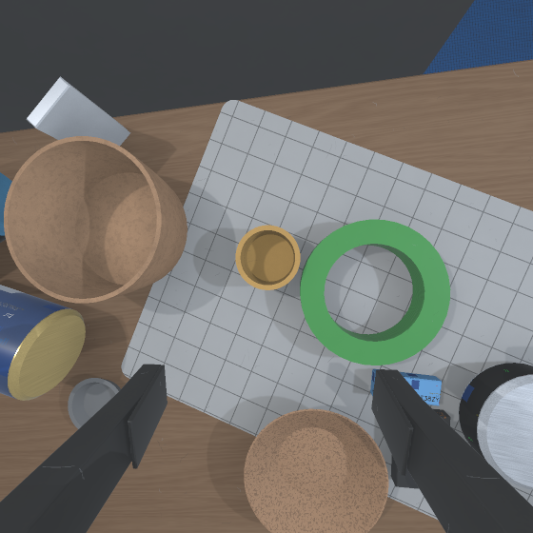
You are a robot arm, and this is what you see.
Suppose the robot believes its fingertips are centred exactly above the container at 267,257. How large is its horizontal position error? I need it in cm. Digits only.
5.6
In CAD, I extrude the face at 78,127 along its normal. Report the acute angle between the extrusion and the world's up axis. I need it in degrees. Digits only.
90
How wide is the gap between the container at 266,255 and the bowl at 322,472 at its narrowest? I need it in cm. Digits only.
9.7
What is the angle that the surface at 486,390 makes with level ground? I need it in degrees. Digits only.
89
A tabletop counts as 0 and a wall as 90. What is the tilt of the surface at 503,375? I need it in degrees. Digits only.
90
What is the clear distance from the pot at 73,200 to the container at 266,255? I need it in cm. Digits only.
4.9
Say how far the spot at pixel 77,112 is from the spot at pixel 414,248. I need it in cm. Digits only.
26.7
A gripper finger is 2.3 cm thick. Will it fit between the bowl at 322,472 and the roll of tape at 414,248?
yes
